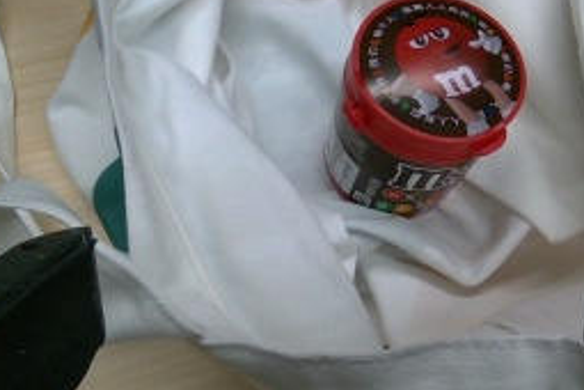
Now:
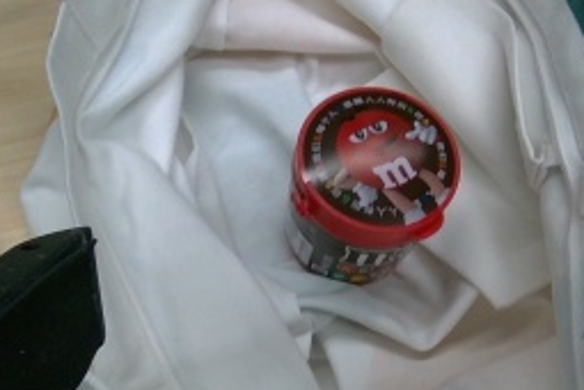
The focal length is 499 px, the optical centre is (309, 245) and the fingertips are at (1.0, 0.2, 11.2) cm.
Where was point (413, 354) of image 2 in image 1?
[458, 290]
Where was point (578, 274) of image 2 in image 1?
out of view
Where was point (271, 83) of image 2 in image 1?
[311, 9]
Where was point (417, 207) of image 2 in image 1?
[481, 118]
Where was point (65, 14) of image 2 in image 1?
out of view
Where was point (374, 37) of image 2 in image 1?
out of view
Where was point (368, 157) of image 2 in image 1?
[429, 64]
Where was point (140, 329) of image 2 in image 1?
[179, 240]
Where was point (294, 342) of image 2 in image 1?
[340, 264]
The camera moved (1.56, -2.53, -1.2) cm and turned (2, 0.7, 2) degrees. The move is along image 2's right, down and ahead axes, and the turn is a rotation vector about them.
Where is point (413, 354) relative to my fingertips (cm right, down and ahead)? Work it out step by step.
Same point in image 1: (458, 290)
Lens distortion: small
With the camera's turn undone = (458, 290) rotated by (-2, -0.7, -2) degrees = (454, 302)
Disparity in y = 302 - 354 = -52 px
Pixels from centre = 302 - 245 = 57 px
Depth = (focal length · move down - pixels from centre · move ahead) / disparity = (499 · (-2.53) - 57 · (-1.2)) / (-52) = (-1262.47 - (-68.4)) / (-52) = -1194.07 / (-52) = 23.0 cm
Right of the camera = (x - centre x) · depth / focal length = (413 - 309) · 23.0 / 499 = 4.8 cm
Down from the camera = (y - centre y) · depth / focal length = (354 - 245) · 23.0 / 499 = 5.0 cm
Offset = (right, down, depth) - fingertips = (4.8, 5.0, 23.0) - (1.0, 0.2, 11.2) = (3.8, 4.8, 11.8) cm
If I closed now, would that point be between the fingertips? no
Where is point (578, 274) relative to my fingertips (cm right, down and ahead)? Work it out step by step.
Same point in image 1: out of view, so can't triangulate
Depth ≈ 17.9 cm
Right of the camera = (x - centre x) · depth / focal length = (578 - 309) · 17.9 / 499 = 9.6 cm
Down from the camera = (y - centre y) · depth / focal length = (274 - 245) · 17.9 / 499 = 1.0 cm
Offset = (right, down, depth) - fingertips = (9.6, 1.0, 17.9) - (1.0, 0.2, 11.2) = (8.6, 0.8, 6.7) cm
If I closed now, would that point be between the fingertips? no
